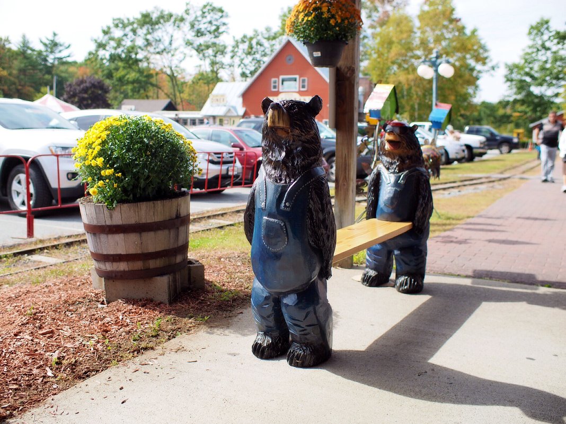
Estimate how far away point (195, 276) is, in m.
4.85
